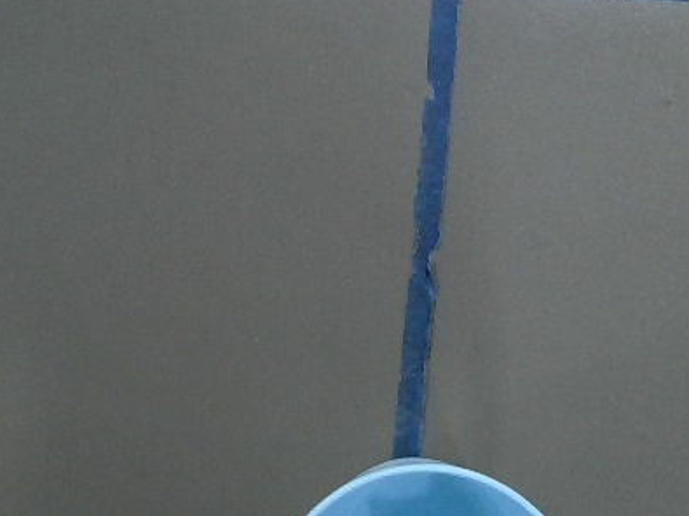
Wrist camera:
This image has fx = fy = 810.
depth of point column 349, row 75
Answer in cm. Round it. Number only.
28
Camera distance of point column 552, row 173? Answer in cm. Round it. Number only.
28
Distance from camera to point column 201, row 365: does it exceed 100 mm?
Yes.
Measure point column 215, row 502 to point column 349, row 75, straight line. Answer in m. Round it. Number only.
0.15
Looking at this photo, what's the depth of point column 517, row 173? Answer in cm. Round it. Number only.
28
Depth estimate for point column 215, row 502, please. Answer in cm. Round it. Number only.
27
